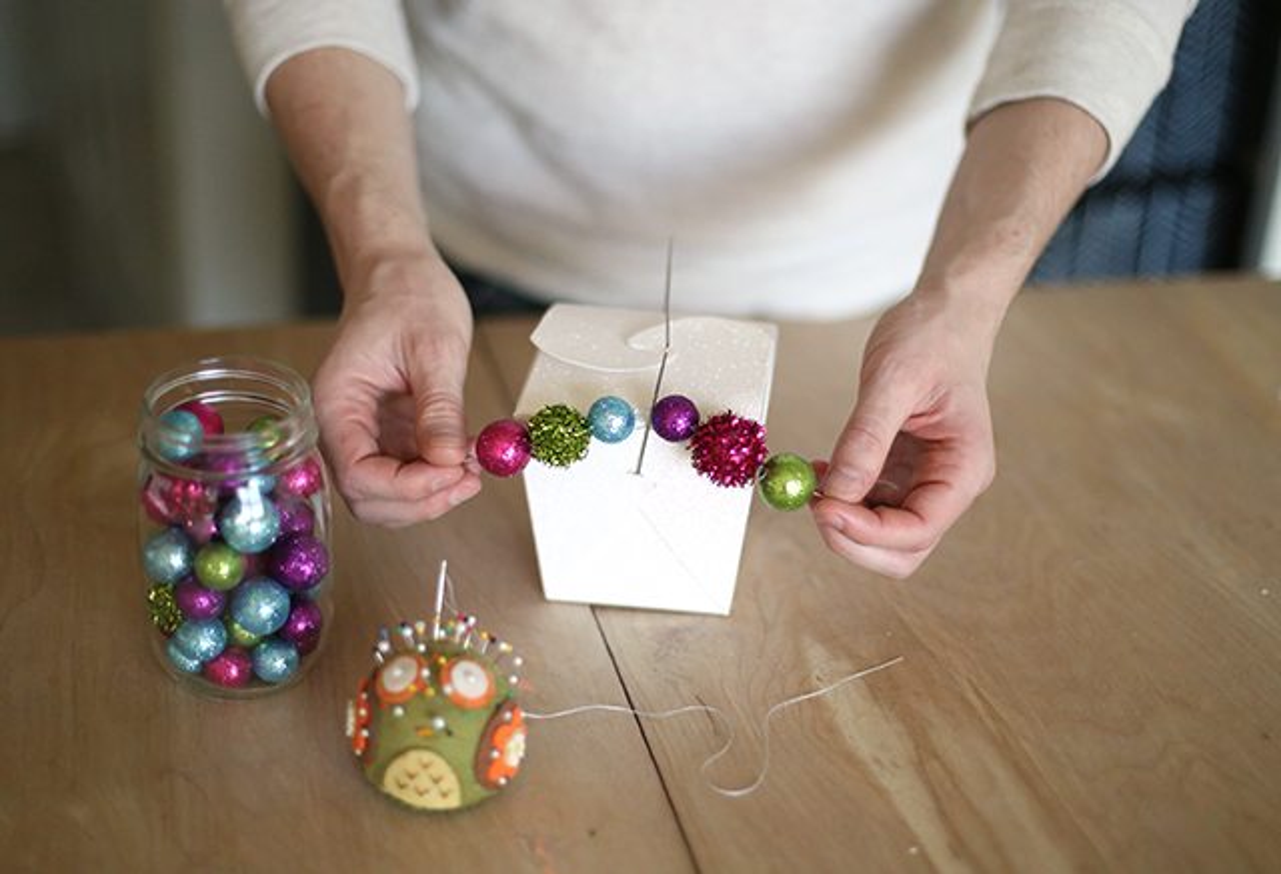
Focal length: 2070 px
required jaw opening for the owl pin cushion at 439,715 (meters)	0.064
the pink glitter ball at 729,449 width, estimated (meters)	0.031
the glass jar at 235,527 width (meters)	0.074
the white takeout box at 669,497 observed depth (meters)	0.853
